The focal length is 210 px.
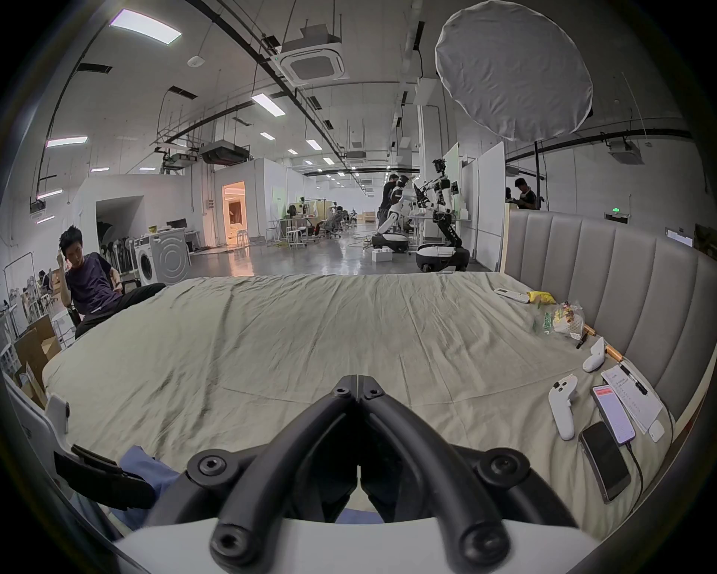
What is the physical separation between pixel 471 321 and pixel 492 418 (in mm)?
338

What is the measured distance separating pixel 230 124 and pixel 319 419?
8.150 metres

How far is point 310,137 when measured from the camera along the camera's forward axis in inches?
238.26

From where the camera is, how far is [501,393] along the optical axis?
11.87 inches

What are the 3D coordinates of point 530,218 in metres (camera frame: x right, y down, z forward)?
(0.768, -0.309, 0.713)

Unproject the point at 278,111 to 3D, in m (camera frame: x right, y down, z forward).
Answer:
(-1.820, -3.998, 3.490)

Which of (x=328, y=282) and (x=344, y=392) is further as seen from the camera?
(x=328, y=282)

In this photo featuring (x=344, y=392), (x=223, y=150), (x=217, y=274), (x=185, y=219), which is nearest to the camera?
(x=344, y=392)

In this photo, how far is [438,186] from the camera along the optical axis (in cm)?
238.6

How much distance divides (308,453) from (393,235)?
13.465 feet

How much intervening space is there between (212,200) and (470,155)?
8.940 meters

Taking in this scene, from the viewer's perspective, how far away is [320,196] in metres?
6.947

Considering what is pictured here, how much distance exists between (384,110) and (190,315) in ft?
25.251

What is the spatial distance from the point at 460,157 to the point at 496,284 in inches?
152.15

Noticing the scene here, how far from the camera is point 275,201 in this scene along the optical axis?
6.697m

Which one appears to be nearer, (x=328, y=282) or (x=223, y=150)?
(x=328, y=282)

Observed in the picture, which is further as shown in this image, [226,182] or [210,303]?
[226,182]

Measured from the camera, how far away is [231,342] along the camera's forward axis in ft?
1.563

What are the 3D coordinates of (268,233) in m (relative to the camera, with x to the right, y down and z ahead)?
(-3.022, -1.814, 6.517)

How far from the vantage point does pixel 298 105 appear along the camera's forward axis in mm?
3638

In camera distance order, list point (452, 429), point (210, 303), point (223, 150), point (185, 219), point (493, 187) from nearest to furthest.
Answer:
point (452, 429) < point (210, 303) < point (493, 187) < point (223, 150) < point (185, 219)

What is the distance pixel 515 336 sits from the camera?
45.2cm

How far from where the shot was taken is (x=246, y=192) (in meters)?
6.151
